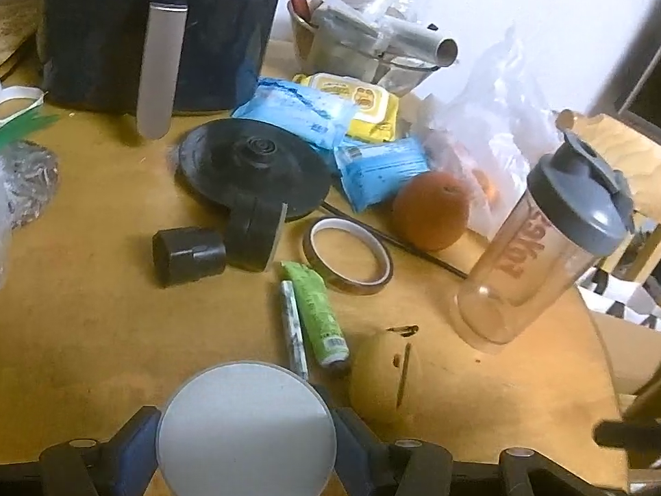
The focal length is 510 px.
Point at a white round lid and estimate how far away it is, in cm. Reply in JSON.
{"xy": [245, 444], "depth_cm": 12.7}
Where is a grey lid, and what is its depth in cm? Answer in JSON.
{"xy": [580, 193], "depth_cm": 21.6}
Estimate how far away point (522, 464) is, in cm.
8.8
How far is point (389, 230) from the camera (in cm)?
35.5
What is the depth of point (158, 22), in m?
0.299
